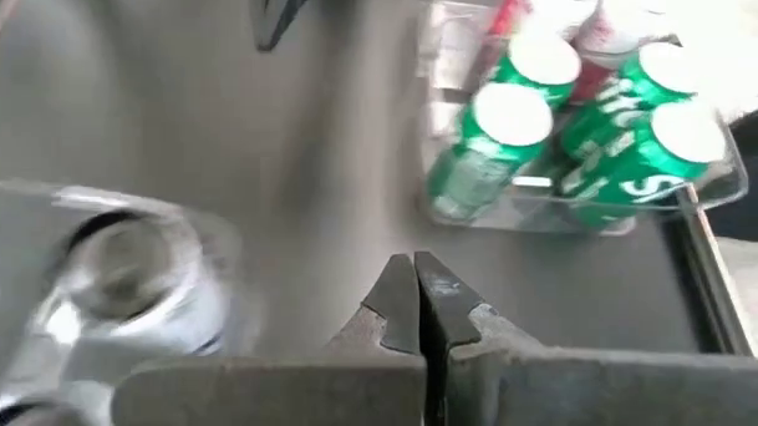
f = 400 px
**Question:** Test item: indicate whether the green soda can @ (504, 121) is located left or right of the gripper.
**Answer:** Right

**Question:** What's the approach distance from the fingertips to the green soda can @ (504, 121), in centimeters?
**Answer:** 19.9cm

